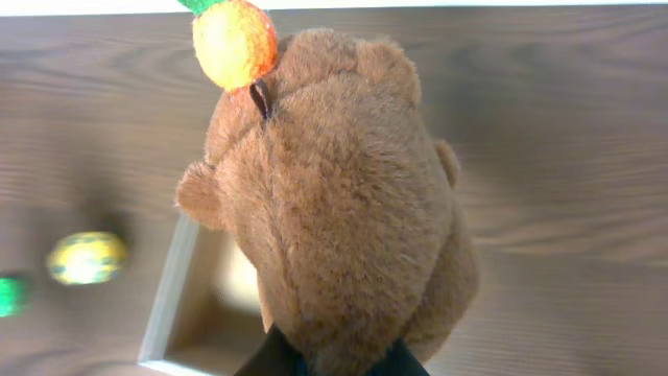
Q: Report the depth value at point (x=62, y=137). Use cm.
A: 54.0 centimeters
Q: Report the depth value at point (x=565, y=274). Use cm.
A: 38.0 centimeters
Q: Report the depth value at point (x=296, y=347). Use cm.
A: 6.0 centimeters
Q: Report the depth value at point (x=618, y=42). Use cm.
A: 43.7 centimeters
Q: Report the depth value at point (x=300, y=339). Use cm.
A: 6.3 centimeters
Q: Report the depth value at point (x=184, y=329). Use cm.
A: 37.0 centimeters
